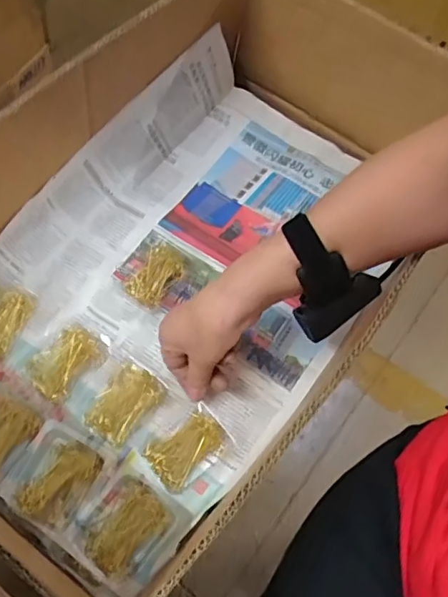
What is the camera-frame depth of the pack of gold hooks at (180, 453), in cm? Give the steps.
Edge pixels: (155, 474), (218, 421)
Physical size parallel to the image plane ~ 7.7 cm
Size in pixels = sqrt((218 - 155)**2 + (474 - 421)**2) = 82 px
Focal length ~ 550 px
Depth = focal length * physical size / size in pixels = 550 * 7.7 / 82 = 51.6 cm
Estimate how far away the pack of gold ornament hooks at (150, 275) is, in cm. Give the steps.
Edge pixels: (177, 250), (135, 300)
Physical size parallel to the image plane ~ 6.8 cm
Size in pixels = sqrt((177 - 135)**2 + (300 - 250)**2) = 65 px
Depth = focal length * physical size / size in pixels = 550 * 6.8 / 65 = 57.5 cm
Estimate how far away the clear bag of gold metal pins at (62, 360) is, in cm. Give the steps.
Edge pixels: (92, 333), (37, 391)
Physical size parallel to the image plane ~ 7.7 cm
Size in pixels = sqrt((92 - 37)**2 + (391 - 333)**2) = 80 px
Depth = focal length * physical size / size in pixels = 550 * 7.7 / 80 = 52.9 cm
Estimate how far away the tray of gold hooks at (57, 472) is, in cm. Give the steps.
Edge pixels: (90, 443), (31, 525)
Physical size parallel to the image plane ~ 9.0 cm
Size in pixels = sqrt((90 - 31)**2 + (525 - 443)**2) = 101 px
Depth = focal length * physical size / size in pixels = 550 * 9.0 / 101 = 49.0 cm
